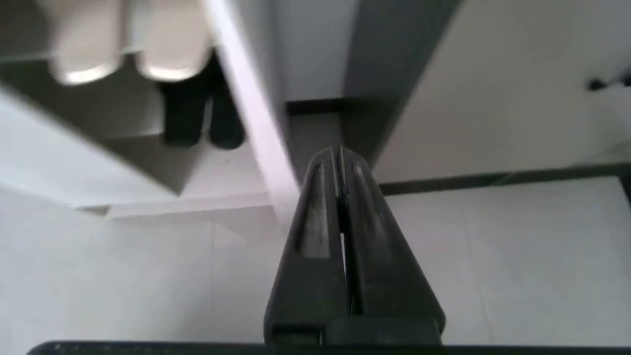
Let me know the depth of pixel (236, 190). ~34.1 in
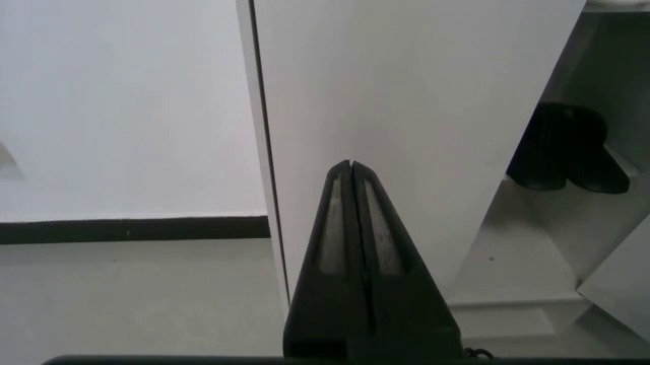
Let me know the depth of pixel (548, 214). ~27.8 in
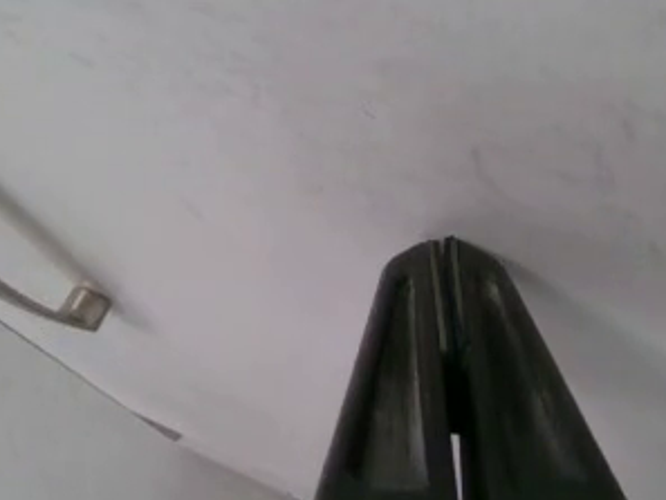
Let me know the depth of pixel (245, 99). ~5.4 in
